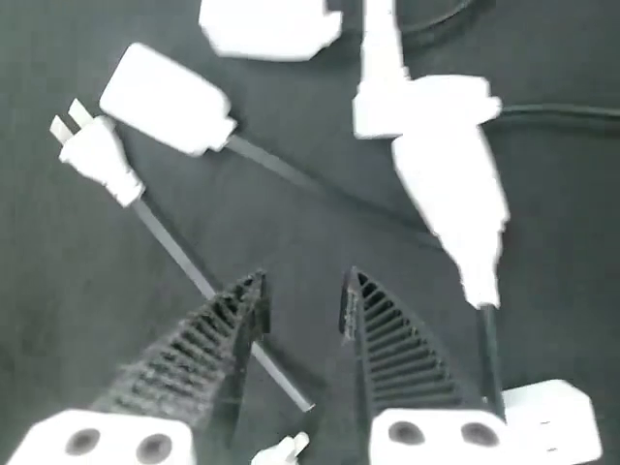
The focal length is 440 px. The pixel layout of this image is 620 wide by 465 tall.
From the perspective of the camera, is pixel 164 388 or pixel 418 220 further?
pixel 418 220

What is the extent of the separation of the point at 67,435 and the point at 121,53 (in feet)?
0.644

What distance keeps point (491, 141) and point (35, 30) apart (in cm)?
23.2

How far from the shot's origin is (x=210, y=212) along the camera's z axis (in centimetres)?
21.2

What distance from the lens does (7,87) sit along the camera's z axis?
0.721 ft

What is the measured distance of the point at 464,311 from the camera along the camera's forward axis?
8.01 inches

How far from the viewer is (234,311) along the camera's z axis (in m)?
0.114

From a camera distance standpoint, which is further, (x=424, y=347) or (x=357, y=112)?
(x=357, y=112)

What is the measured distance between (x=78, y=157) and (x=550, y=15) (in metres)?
0.230

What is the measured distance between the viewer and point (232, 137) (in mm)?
210

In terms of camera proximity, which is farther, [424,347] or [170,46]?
[170,46]

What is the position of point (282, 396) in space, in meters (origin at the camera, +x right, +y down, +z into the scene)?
(-0.017, 0.078, 0.208)

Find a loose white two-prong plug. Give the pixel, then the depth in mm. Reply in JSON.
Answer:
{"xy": [98, 156], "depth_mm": 209}

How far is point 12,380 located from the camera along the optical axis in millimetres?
216

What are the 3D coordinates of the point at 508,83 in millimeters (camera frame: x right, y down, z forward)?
(88, -69, 203)

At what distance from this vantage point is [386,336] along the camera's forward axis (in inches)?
4.03

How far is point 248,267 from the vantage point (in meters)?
0.210

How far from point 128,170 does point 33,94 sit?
0.063 metres
